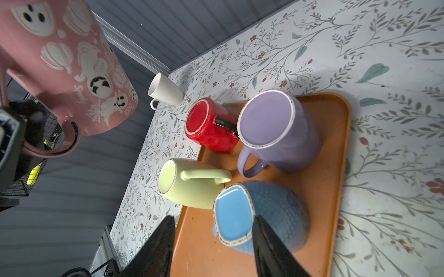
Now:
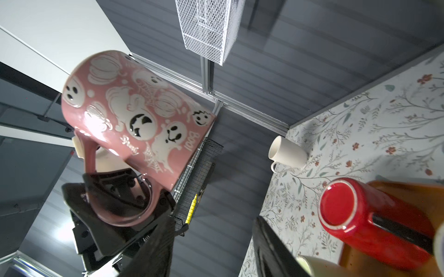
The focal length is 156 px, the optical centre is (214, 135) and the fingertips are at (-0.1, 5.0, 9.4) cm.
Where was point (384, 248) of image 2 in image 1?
[219, 141]
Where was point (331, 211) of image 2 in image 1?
[193, 123]
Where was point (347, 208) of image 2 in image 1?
[202, 118]
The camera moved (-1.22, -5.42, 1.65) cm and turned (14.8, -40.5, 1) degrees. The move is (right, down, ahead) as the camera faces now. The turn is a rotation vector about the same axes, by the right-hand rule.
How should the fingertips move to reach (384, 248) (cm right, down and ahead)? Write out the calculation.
Match in image 1: (219, 141)
Lens distortion: small, but non-square pixels can throw off triangulation
Depth: about 18.7 cm
Right of the camera: about 20.5 cm
Down from the camera: about 12.8 cm
From the fingertips = (right, down, depth) - fingertips = (20.5, 12.8, 18.7) - (-0.1, 5.0, 9.4) = (20.6, 7.8, 9.3) cm
Between the fingers? no
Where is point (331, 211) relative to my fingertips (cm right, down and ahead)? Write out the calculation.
Match in image 1: (193, 123)
Lens distortion: small, but non-square pixels can throw off triangulation
Depth: about 23.2 cm
Right of the camera: about 17.5 cm
Down from the camera: about 10.7 cm
From the fingertips = (right, down, depth) - fingertips = (17.5, 10.7, 23.2) - (-0.1, 5.0, 9.4) = (17.6, 5.7, 13.8) cm
Between the fingers? no
